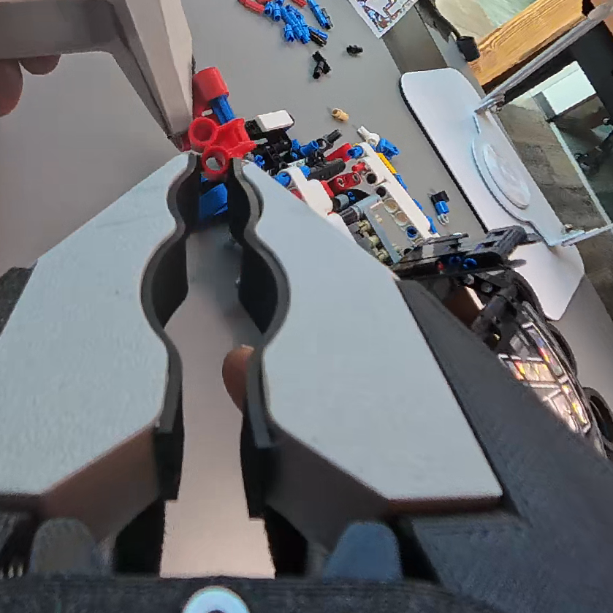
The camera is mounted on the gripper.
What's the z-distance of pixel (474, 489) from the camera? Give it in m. around 0.072 m
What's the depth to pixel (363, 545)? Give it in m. around 0.065 m
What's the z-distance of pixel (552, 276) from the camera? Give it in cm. around 52.0 cm
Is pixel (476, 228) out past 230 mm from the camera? yes
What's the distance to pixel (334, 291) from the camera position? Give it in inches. around 3.7 in
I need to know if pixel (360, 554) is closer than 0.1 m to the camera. yes
